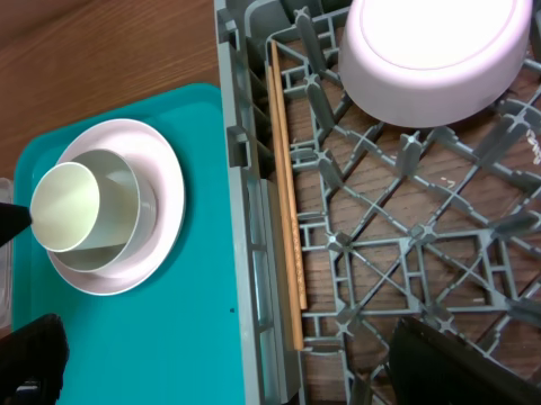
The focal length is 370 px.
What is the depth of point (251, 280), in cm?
23.0
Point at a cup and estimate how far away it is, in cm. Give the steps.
Pixel: (83, 206)
Edge pixels: (79, 163), (88, 249)
Size in the image = √((88 − 79)² + (249 − 163)²) = 86 px
Actual size ≈ 7.3 cm
Distance = focal length × actual size ÷ size in the image = 370 × 7.3 ÷ 86 = 31.4 cm
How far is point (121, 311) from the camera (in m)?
0.38
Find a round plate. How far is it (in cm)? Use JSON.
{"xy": [125, 136], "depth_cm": 40.1}
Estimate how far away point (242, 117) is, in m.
0.28
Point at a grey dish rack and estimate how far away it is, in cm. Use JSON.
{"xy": [303, 21], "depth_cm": 25.6}
